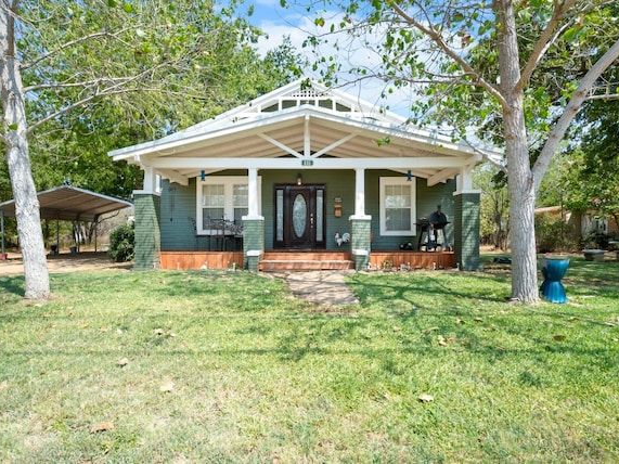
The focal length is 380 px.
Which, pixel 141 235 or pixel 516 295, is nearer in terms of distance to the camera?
pixel 516 295

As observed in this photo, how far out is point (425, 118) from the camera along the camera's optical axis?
7.98 metres

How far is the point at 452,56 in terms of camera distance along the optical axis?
5515mm

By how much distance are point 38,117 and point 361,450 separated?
31.5ft

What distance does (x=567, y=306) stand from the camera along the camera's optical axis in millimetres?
5272

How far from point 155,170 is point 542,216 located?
65.7 feet

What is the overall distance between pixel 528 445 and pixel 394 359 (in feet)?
4.14

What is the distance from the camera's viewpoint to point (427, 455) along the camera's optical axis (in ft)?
6.72

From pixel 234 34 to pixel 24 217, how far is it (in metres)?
4.81

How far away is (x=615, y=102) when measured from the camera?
9.62m

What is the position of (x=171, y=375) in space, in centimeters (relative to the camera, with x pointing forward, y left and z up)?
(300, 108, -113)

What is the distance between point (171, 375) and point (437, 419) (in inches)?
77.9

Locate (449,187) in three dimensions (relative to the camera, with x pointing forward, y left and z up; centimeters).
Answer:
(1224, -448, 144)

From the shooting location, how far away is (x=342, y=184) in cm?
1217

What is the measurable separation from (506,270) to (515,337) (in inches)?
267

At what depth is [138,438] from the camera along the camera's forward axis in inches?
86.7

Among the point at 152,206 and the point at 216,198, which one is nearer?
the point at 152,206

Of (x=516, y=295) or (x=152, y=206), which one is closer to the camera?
(x=516, y=295)

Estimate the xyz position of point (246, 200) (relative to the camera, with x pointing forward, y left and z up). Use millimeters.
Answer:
(12153, 2008, 1019)

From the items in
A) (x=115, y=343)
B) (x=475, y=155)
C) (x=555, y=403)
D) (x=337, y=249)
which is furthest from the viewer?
(x=337, y=249)

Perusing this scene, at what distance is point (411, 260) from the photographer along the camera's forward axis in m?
10.1

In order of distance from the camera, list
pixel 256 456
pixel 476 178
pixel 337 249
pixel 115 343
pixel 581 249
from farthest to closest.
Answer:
pixel 476 178 > pixel 581 249 > pixel 337 249 > pixel 115 343 > pixel 256 456

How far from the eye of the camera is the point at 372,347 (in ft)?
11.7
